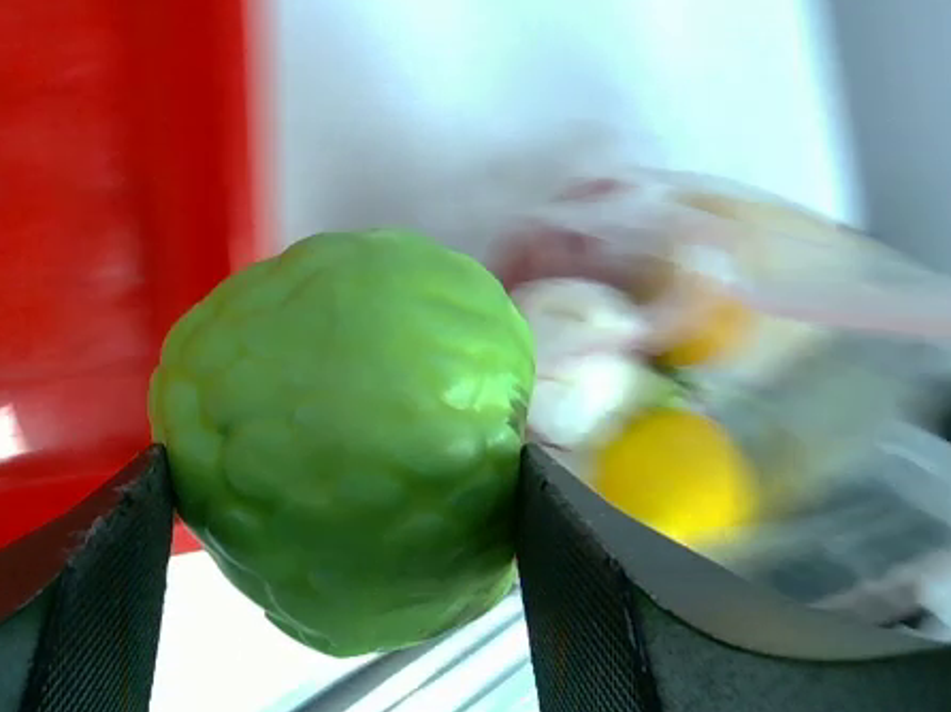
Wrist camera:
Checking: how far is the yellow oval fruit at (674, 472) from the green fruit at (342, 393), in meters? ~0.257 meters
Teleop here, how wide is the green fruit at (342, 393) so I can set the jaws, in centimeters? ~5.9 centimeters
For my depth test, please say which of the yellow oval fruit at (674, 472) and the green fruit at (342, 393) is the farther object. The yellow oval fruit
